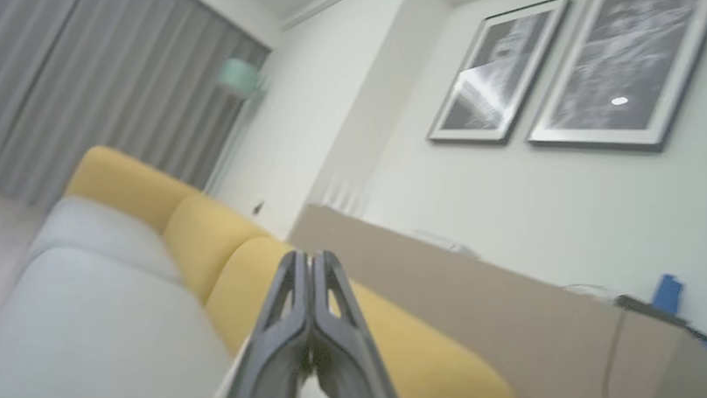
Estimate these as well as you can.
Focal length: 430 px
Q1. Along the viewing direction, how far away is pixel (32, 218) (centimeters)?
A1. 265.0 centimeters

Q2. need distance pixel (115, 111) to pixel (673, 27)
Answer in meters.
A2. 3.376 meters

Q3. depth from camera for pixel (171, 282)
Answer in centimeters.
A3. 157.4 centimeters

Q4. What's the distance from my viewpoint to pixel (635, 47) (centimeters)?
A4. 137.8 centimeters

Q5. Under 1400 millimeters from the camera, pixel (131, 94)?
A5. No

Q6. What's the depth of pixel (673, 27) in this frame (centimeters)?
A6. 131.2 centimeters

